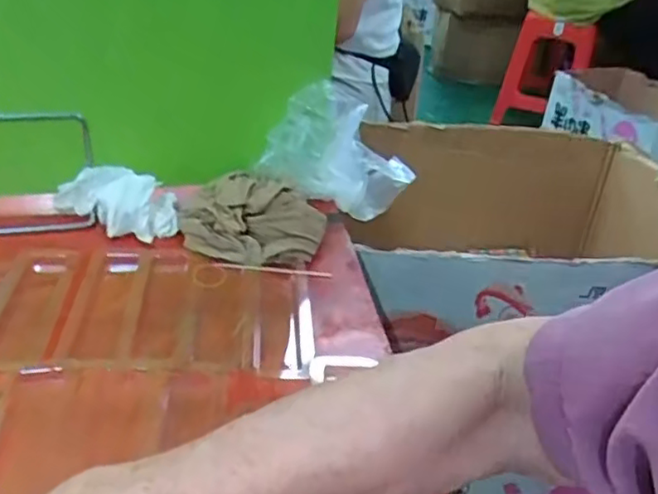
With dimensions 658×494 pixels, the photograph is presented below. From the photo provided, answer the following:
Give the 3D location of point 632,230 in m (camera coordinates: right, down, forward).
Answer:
(0.454, -0.024, 0.961)

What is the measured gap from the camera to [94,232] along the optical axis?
544 mm

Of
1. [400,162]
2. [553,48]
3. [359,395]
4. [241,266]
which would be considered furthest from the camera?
[553,48]

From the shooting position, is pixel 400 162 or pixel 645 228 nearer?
pixel 400 162

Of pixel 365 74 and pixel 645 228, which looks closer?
pixel 645 228

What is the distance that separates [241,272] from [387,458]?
10.52 inches

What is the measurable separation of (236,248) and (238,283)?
0.114 feet

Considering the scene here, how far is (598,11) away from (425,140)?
1.602 metres

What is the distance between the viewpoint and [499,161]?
1.047 metres

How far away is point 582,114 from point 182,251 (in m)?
1.999

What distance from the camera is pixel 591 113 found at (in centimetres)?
207.3

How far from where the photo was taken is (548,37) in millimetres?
2149

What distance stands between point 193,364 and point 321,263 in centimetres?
15.1

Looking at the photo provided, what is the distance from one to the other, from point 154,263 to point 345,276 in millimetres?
154

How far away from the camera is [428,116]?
7.716 feet

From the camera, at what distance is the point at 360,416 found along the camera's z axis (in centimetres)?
27.6

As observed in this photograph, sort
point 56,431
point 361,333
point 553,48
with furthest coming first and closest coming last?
point 553,48, point 361,333, point 56,431

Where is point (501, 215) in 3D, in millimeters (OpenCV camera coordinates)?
(325, -58, 1208)

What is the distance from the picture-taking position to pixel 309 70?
0.579 metres

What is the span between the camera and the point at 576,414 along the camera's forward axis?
25.7 cm

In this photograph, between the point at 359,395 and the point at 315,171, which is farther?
the point at 315,171

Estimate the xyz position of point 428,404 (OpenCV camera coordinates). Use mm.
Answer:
(44, 69, 282)

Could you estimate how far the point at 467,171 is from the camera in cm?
108.4
